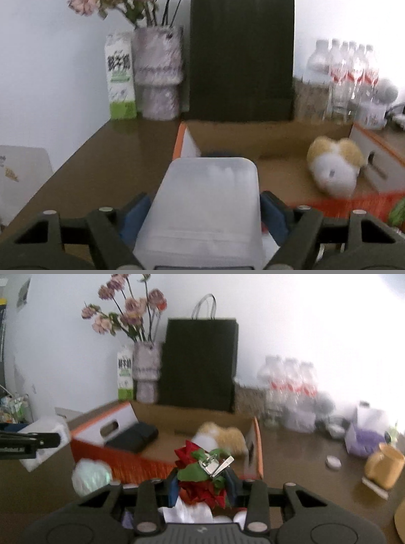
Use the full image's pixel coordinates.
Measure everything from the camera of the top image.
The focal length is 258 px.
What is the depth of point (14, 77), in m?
0.751
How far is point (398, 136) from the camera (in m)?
0.556
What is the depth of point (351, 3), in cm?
61.6
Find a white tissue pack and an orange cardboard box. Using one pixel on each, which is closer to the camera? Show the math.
White tissue pack: pixel (205, 206), depth ≈ 12.6 cm
Orange cardboard box: pixel (394, 174), depth ≈ 31.3 cm
Depths: 12.6 < 31.3
Closer: white tissue pack
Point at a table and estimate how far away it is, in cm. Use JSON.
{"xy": [97, 164], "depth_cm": 45.4}
